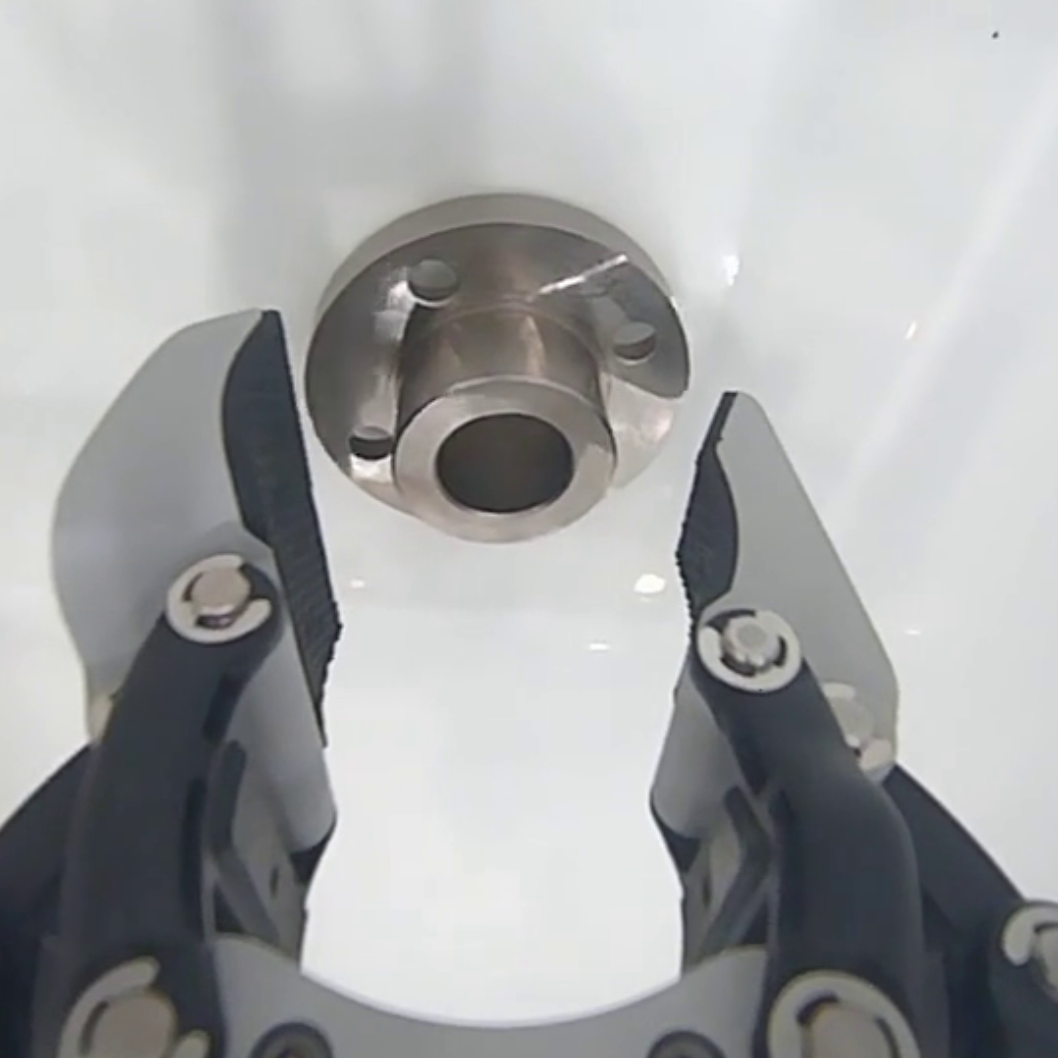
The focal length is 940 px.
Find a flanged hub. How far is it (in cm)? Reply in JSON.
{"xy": [489, 332], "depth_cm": 12.6}
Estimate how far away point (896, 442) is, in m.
0.159
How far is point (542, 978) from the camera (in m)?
0.297
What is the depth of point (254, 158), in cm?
12.1
